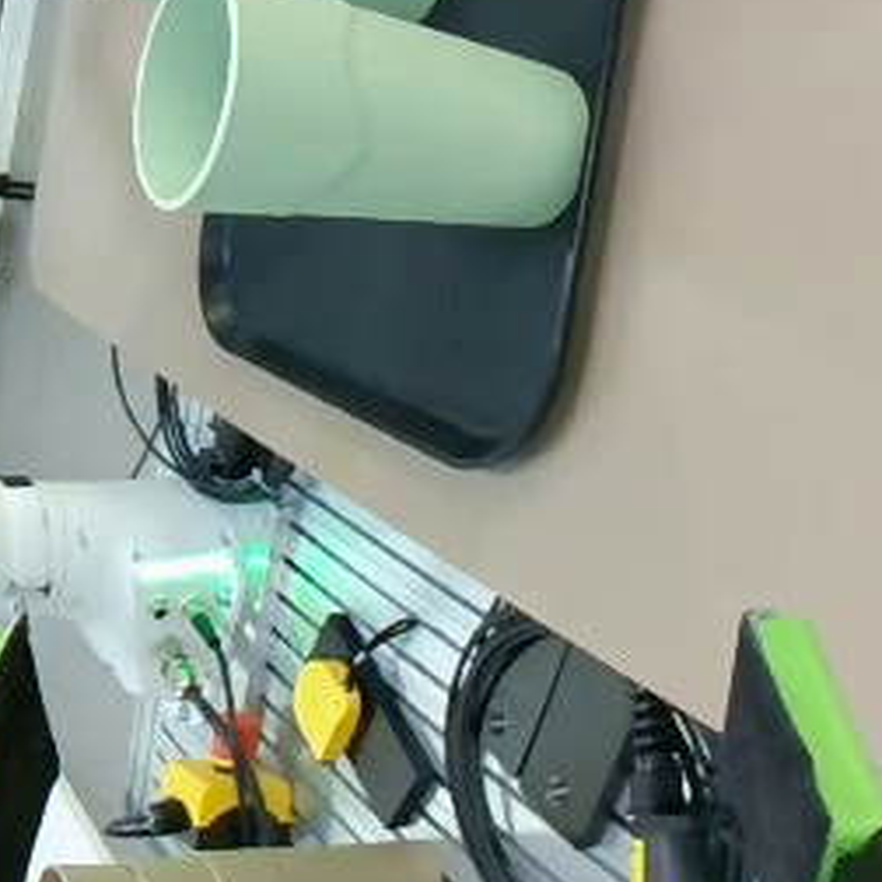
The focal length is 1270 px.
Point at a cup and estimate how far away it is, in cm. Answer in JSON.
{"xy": [285, 99], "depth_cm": 40.4}
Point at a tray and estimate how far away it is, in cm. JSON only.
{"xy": [432, 334], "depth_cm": 56.6}
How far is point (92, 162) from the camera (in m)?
1.001
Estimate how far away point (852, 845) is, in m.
0.104
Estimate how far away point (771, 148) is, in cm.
40.7
